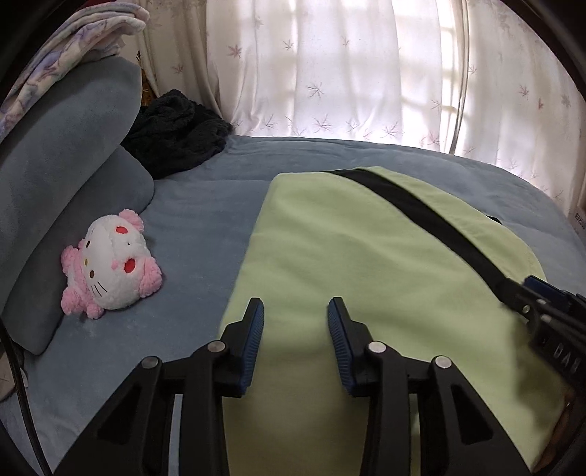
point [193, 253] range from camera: 350mm.
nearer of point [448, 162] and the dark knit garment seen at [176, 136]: Point [448, 162].
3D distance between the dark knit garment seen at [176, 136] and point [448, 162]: 976mm.
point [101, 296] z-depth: 257mm.
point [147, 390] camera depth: 50mm.
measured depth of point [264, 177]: 520mm.
